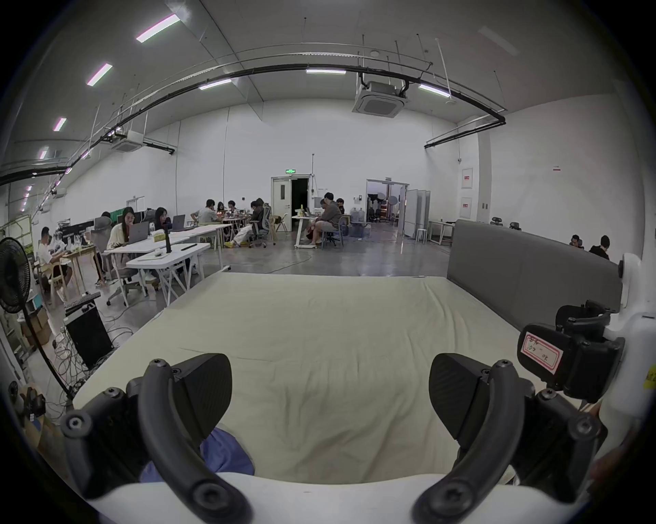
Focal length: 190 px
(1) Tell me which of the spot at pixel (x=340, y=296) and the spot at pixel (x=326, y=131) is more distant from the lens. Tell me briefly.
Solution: the spot at pixel (x=326, y=131)
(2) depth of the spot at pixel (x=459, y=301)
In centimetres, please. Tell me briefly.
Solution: 104.8 centimetres or so.
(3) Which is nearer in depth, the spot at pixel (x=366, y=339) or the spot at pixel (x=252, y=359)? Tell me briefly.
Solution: That would be the spot at pixel (x=252, y=359).
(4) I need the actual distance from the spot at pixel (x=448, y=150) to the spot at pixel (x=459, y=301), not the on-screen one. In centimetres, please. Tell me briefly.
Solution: About 791.1 centimetres, straight-line.
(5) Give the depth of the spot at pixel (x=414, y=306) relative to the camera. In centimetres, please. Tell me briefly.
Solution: Roughly 101.5 centimetres.
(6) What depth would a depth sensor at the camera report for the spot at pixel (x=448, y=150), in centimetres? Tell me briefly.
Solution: Close to 596.5 centimetres.
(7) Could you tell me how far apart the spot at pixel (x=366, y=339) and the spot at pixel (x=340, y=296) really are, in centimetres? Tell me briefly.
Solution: approx 41.4 centimetres
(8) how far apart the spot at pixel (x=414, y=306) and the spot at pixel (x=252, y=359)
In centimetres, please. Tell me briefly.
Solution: Estimated: 86.6 centimetres.
